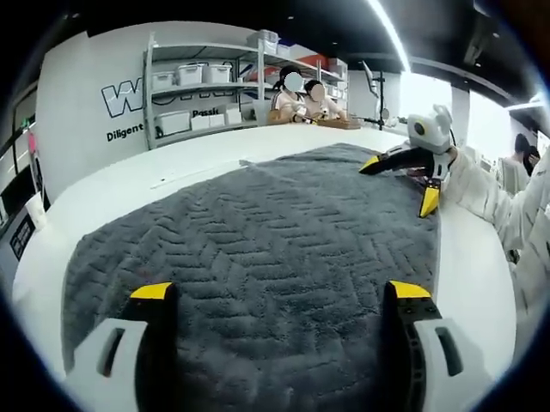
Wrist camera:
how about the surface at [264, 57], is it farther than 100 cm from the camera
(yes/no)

Yes.

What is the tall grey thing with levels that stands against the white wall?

It is a shelving unit holding boxes and bins.

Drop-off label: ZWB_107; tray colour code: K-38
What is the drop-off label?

ZWB_107

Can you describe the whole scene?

A dark grey textured cloth is spread over a white table, with black, yellow-tipped gripper fingers at the bottom edge and another gripper at the right. Behind the table, two people sit near grey shelves filled with boxes and bins. The room has a dark ceiling with bright strip lights and a white wall with lettering on it.

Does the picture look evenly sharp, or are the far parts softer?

The far parts look softer.

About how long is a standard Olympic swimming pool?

A standard Olympic swimming pool is 50 metres long.

